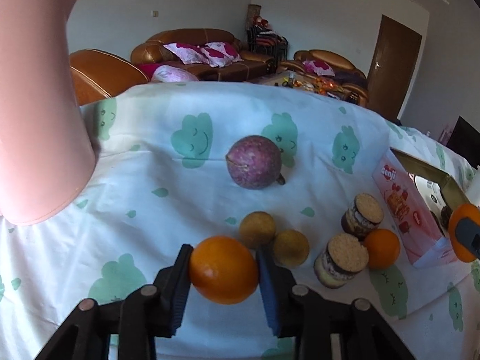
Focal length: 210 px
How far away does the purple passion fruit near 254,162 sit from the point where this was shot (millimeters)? 164 mm
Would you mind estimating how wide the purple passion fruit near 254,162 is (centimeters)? 4.6 cm
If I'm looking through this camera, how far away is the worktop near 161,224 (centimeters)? 15.4 cm
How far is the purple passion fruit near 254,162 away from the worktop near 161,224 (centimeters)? 8.6 cm
